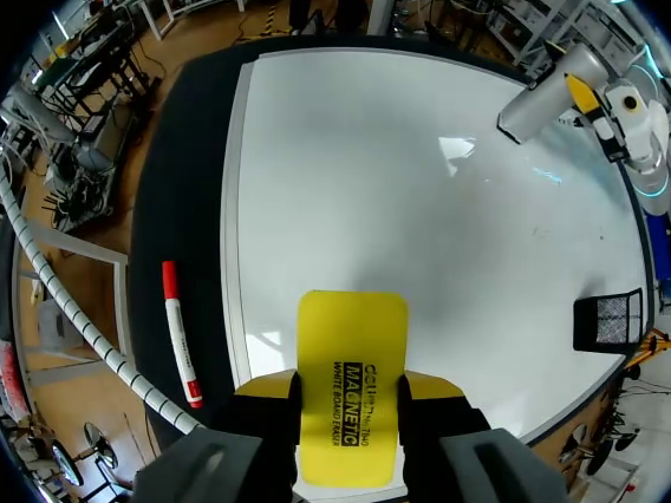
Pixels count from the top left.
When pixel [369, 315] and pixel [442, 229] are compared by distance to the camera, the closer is pixel [369, 315].
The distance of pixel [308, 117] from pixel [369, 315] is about 23.3 centimetres.
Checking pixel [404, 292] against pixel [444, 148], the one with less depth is pixel [404, 292].
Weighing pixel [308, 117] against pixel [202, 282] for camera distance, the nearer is pixel [202, 282].
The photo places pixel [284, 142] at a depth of 24.0 centimetres.
